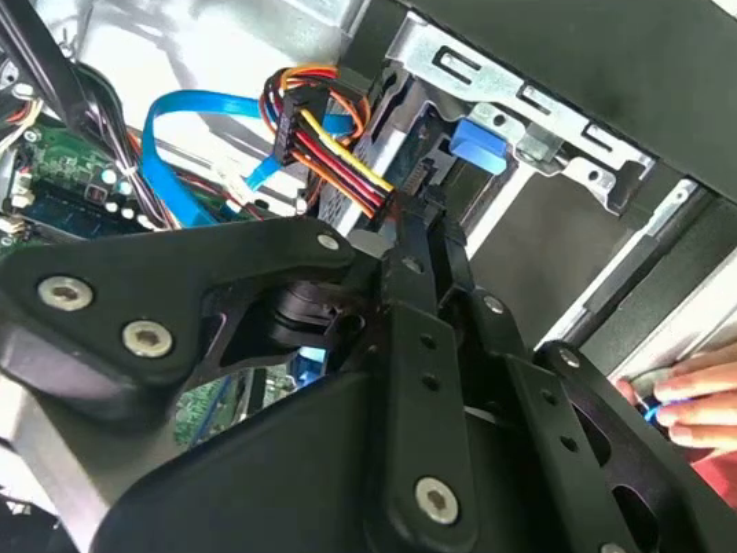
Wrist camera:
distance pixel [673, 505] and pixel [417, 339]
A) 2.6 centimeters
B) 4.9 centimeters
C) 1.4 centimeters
B)
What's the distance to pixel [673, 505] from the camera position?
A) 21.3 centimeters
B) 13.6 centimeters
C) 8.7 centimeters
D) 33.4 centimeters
C)
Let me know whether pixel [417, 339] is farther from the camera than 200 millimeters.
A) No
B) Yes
A)
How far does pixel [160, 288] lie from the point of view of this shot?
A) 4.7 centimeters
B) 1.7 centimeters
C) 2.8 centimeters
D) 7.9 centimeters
D)
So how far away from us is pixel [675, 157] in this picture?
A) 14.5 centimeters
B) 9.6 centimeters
A)
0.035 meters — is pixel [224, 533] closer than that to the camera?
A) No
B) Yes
A)
